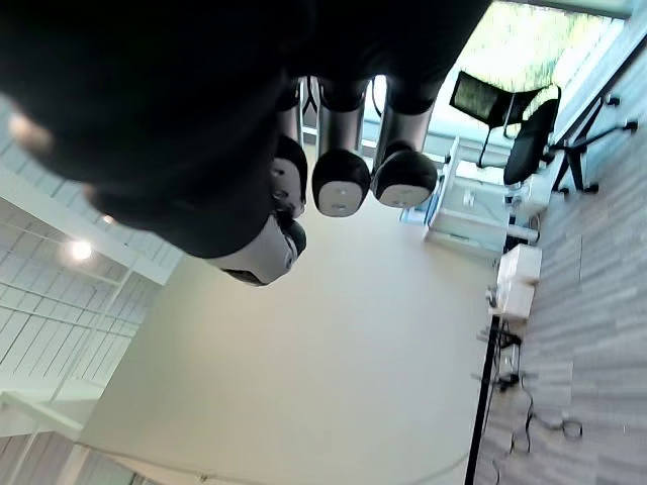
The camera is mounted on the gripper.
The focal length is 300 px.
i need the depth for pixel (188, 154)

~5 centimetres

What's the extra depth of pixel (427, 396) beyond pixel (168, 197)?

~189 centimetres

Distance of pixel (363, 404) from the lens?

~197 centimetres

